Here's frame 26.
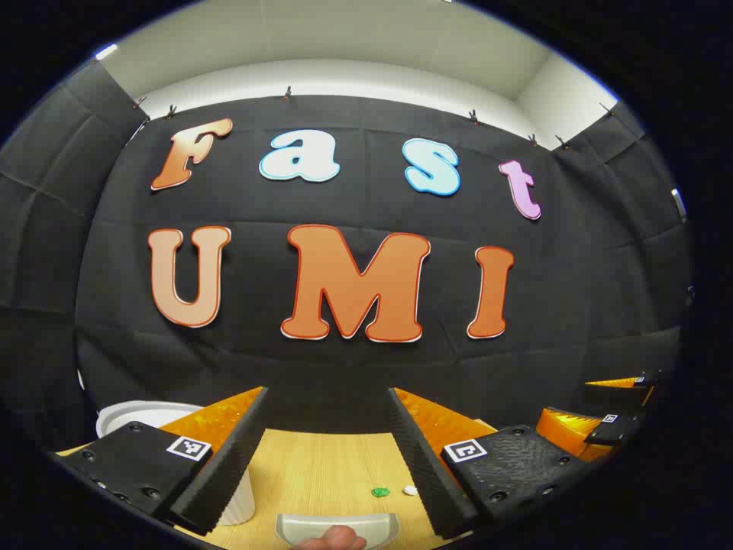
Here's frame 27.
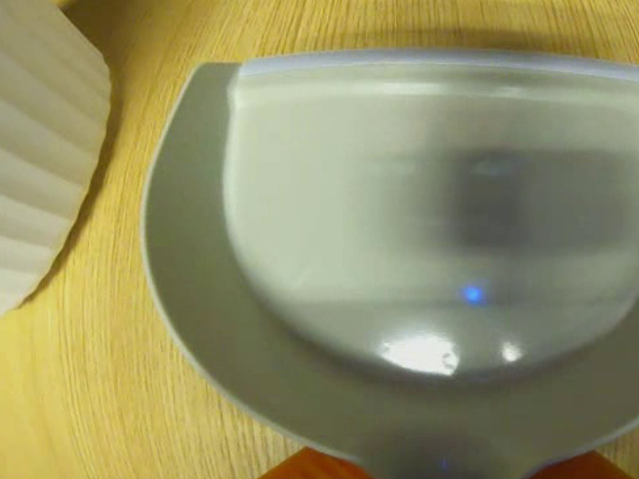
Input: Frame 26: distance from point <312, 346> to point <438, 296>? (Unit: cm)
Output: roughly 31.0 cm
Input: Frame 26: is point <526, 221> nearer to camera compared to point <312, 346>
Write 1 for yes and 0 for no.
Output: 0
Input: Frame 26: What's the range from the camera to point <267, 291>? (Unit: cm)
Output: roughly 48.5 cm
